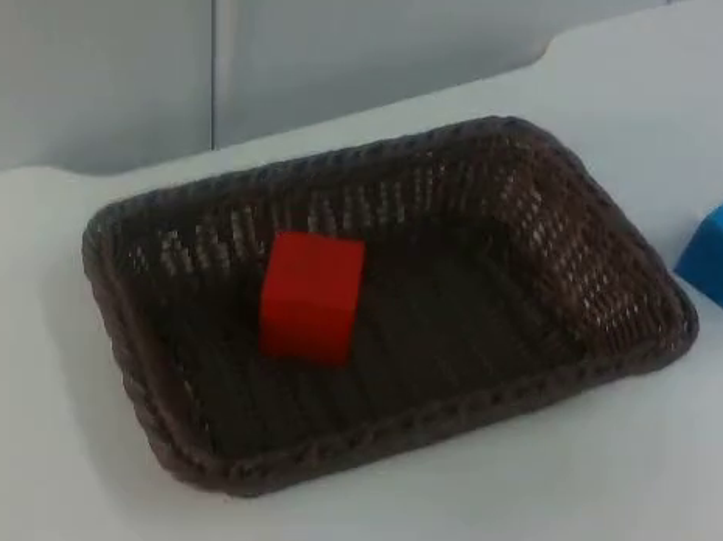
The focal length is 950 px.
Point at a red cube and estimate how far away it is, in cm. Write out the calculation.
Position in the image: (314, 269)
Opposite edges: (300, 356), (319, 234)
Apparent size = √((319 − 300)² + (356 − 234)²) = 123 px
Real size ≈ 6.6 cm
Distance = focal length × real size ÷ apparent size = 950 × 6.6 ÷ 123 = 51.0 cm
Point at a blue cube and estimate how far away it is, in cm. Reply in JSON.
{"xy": [716, 265], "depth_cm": 57.7}
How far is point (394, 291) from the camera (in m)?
0.564
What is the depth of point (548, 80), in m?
0.715
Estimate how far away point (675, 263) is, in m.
0.608
